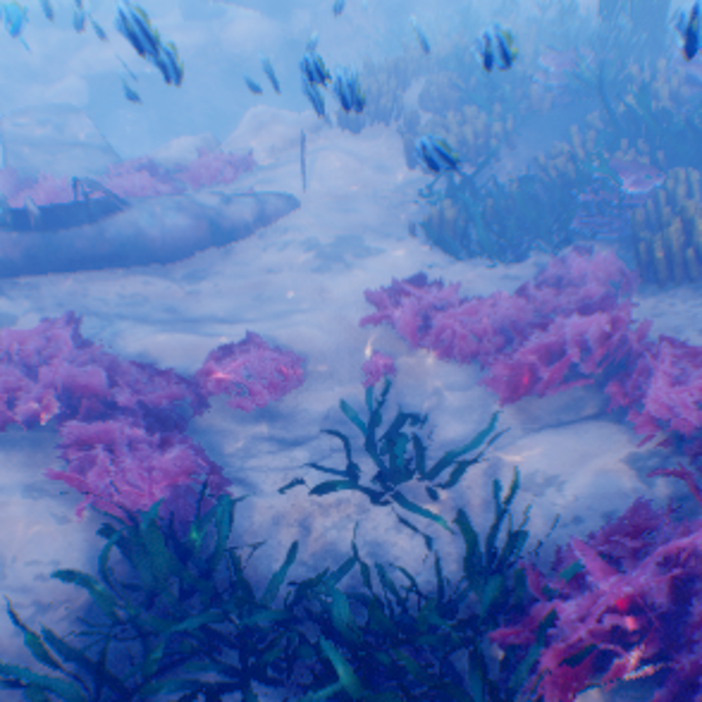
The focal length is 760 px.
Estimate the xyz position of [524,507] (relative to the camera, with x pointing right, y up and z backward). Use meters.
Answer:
(1.50, -1.40, -6.56)

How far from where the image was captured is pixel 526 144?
14.2 metres

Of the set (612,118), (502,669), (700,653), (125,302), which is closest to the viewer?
(700,653)

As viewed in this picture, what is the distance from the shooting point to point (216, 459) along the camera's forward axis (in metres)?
7.65

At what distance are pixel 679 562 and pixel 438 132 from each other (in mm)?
10615

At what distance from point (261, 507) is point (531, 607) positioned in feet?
9.06

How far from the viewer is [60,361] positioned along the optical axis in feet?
26.7

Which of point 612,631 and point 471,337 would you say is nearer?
point 612,631

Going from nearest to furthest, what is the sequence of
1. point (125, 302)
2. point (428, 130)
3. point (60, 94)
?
point (125, 302), point (428, 130), point (60, 94)

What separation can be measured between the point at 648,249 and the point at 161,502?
6501mm

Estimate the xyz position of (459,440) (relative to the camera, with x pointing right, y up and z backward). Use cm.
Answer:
(107, -94, -757)

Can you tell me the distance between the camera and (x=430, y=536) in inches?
255

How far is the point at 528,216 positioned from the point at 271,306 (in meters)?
4.00

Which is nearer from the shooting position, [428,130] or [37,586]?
[37,586]

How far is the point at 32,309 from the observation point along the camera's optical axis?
1016cm

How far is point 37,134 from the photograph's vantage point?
16098 mm

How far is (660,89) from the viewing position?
1286 centimetres

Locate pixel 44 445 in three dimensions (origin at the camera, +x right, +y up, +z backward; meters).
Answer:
(-3.16, -1.01, -7.69)

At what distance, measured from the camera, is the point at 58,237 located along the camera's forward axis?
11.2m

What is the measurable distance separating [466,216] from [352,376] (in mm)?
4145

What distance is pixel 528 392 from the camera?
7.87 m

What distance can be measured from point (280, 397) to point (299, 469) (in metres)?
1.38
